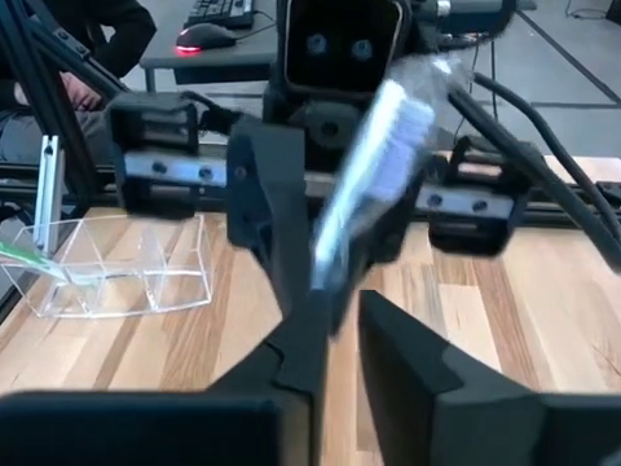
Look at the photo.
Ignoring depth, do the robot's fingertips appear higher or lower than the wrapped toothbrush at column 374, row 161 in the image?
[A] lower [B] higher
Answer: A
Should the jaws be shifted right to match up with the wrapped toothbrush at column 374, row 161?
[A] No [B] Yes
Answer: B
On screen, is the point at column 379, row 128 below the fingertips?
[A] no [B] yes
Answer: A
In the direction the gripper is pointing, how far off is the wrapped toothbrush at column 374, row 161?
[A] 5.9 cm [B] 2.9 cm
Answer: B
